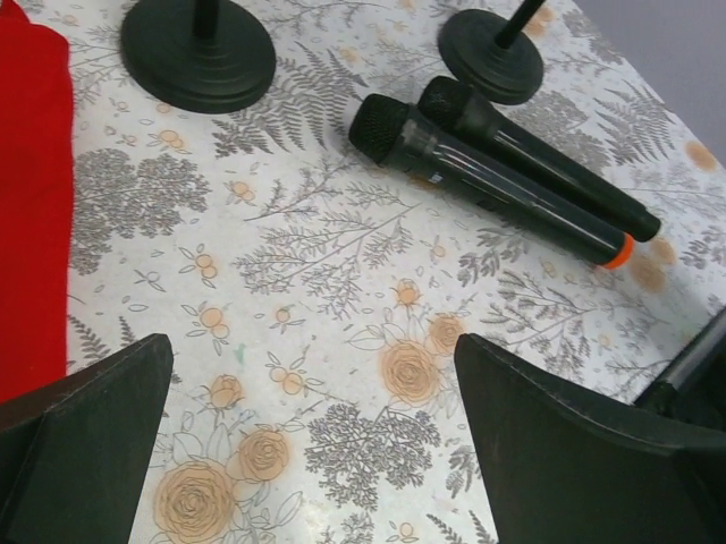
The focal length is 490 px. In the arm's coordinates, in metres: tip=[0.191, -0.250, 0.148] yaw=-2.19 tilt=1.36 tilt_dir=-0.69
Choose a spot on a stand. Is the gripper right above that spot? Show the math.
Stand: at (195, 44)
Spot straight below the gripper: (240, 420)
Offset right in the image ≈ -0.057 m
Offset up in the image ≈ 0.253 m
Image right, in the arm's axes = (cos(yaw), sin(yaw)) = (cos(-2.19), sin(-2.19)) = (-0.580, -0.814)
Image up, in the arm's axes = (-sin(yaw), cos(yaw)) = (0.814, -0.580)
Move = offset right × image right + offset up × image up = -0.057 × (-0.580, -0.814) + 0.253 × (0.814, -0.580) = (0.239, -0.100) m
Goal = tip + move = (0.191, -0.250) + (0.239, -0.100) = (0.430, -0.350) m
Distance to move = √(0.239² + (-0.100)²) = 0.259 m
Lined up (within 0.02 m)? 0.259 ≥ 0.02, so no
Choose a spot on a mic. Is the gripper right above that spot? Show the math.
Mic: at (453, 104)
Spot straight below the gripper: (240, 420)
Offset right in the image ≈ 0.135 m
Offset up in the image ≈ 0.236 m
Image right, in the arm's axes = (cos(yaw), sin(yaw)) = (cos(-2.19), sin(-2.19)) = (-0.580, -0.814)
Image up, in the arm's axes = (-sin(yaw), cos(yaw)) = (0.814, -0.580)
Move = offset right × image right + offset up × image up = 0.135 × (-0.580, -0.814) + 0.236 × (0.814, -0.580) = (0.114, -0.247) m
Goal = tip + move = (0.191, -0.250) + (0.114, -0.247) = (0.305, -0.497) m
Distance to move = √(0.114² + (-0.247)²) = 0.272 m
Lined up (within 0.02 m)? 0.272 ≥ 0.02, so no
